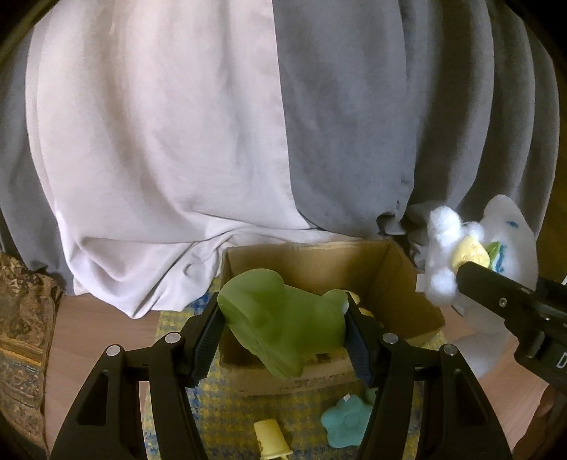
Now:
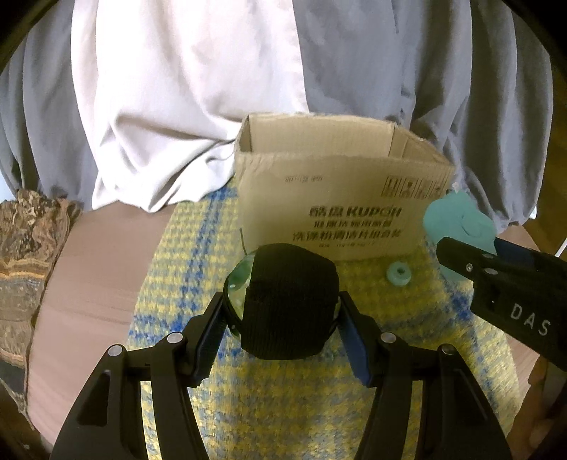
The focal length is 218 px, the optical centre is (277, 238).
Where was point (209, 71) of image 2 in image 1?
[178, 168]
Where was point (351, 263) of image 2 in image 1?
[332, 388]
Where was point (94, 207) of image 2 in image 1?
[76, 293]
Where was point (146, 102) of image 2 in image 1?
[109, 223]
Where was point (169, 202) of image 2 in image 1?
[152, 309]
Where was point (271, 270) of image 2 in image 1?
moved
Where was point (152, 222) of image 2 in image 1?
[138, 331]
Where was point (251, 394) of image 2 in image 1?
out of view
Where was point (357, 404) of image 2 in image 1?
out of view
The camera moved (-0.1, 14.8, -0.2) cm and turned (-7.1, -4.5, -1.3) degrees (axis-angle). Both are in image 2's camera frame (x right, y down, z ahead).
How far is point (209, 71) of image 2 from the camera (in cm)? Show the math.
Same point in image 1: (178, 168)
Lens distortion: too large to triangulate
Estimated depth ~ 27.6 cm
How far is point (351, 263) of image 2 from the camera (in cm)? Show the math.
Same point in image 1: (332, 388)
Lens distortion: too large to triangulate
Estimated depth ~ 26.4 cm
